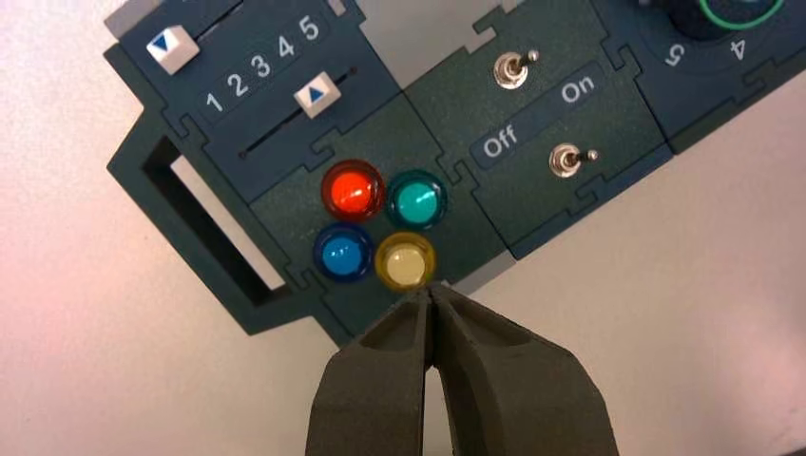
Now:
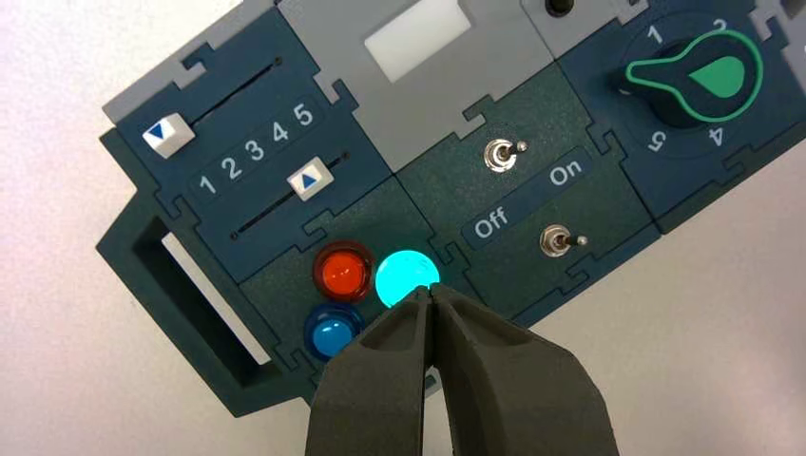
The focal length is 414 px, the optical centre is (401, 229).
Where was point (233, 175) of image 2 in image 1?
[239, 92]
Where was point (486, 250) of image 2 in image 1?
[495, 169]
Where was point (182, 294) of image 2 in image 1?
[194, 217]
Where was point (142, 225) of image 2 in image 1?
[151, 145]
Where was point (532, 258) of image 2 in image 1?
[542, 178]
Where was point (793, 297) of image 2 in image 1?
[804, 232]
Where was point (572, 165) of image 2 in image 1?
[585, 81]
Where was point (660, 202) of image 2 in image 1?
[674, 121]
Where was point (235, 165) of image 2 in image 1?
[241, 82]
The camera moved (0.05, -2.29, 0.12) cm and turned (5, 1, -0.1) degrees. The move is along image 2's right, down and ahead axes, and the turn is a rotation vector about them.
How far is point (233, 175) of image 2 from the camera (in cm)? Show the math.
Match in image 1: (239, 92)
Lens distortion: small
With the camera's turn undone = (239, 92) rotated by (-5, -1, 0.1) degrees = (235, 130)
Parallax in y = 130 - 175 = -45 px
Pixels from centre = 130 - 229 = -99 px
Depth = (focal length * move down - pixels from centre * move ahead) / parallax = (414 * (-2.29) - (-99) * 0.12) / (-45) = (-948.06 - (-11.88)) / (-45) = -936.18 / (-45) = 20.8 cm
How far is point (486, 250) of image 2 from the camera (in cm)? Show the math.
Match in image 1: (495, 169)
Lens distortion: small
With the camera's turn undone = (495, 169) rotated by (-5, -1, 0.1) degrees = (487, 206)
Parallax in y = 206 - 250 = -44 px
Pixels from centre = 206 - 229 = -23 px
Depth = (focal length * move down - pixels from centre * move ahead) / parallax = (414 * (-2.29) - (-23) * 0.12) / (-44) = (-948.06 - (-2.76)) / (-44) = -945.3 / (-44) = 21.5 cm
